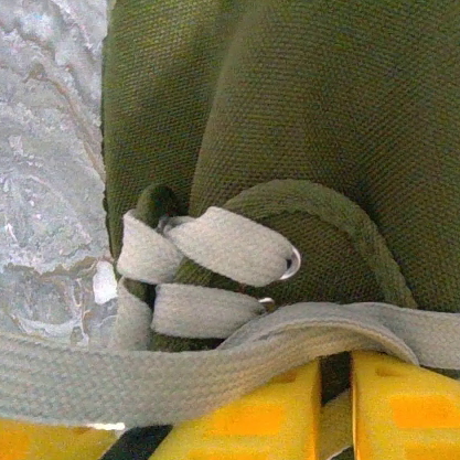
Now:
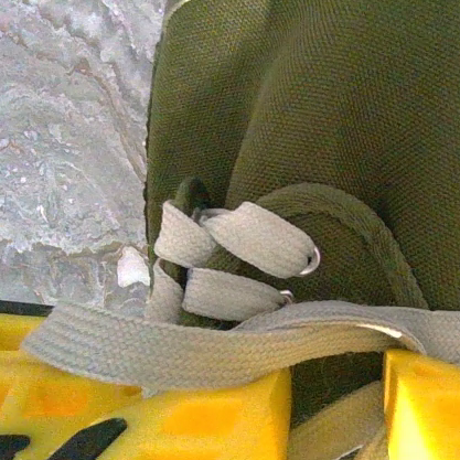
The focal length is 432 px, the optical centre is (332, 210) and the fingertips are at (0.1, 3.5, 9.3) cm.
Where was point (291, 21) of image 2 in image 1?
[245, 0]
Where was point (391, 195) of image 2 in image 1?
[372, 185]
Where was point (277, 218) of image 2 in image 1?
[247, 222]
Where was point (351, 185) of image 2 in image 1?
[327, 178]
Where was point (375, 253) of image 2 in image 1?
[360, 249]
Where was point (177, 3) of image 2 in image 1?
out of view
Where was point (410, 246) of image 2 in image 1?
[397, 240]
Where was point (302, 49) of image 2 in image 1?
[260, 31]
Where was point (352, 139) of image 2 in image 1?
[323, 127]
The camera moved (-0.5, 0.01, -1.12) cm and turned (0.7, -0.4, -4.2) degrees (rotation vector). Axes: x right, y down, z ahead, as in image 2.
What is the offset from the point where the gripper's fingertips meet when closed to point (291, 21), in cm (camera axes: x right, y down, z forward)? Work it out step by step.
Same point in image 1: (245, 0)
Lens distortion: small
Without the rotation = (245, 0) rotated by (-0.7, 0.4, 4.2) degrees = (264, 1)
Parallax in x = 264 - 291 = -27 px
Pixels from centre = 264 - 332 = -68 px
Depth = (focal length · move right - pixels from centre · move ahead) / parallax = (432 · (-0.5) - (-68) · (-1.12)) / (-27) = (-216 - 76.16) / (-27) = -292.16 / (-27) = 10.8 cm
Right of the camera = (x - centre x) · depth / focal length = (291 - 332) · 10.8 / 432 = -1.0 cm
Down from the camera = (y - centre y) · depth / focal length = (21 - 210) · 10.8 / 432 = -4.7 cm
From the fingertips = (right, down, depth) - fingertips = (-1.0, -4.7, 10.8) - (0.1, 3.5, 9.3) = (-1.1, -8.2, 1.5) cm
Would closing now pinch that exact spot? no
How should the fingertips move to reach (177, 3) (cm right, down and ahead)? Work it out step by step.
Same point in image 1: out of view, so can't triangulate
Depth ≈ 11.7 cm
Right of the camera = (x - centre x) · depth / focal length = (177 - 332) · 11.7 / 432 = -4.2 cm
Down from the camera = (y - centre y) · depth / focal length = (3 - 210) · 11.7 / 432 = -5.6 cm
From the fingertips = (right, down, depth) - fingertips = (-4.2, -5.6, 11.7) - (0.1, 3.5, 9.3) = (-4.3, -9.1, 2.4) cm
Would closing now pinch that exact spot? no
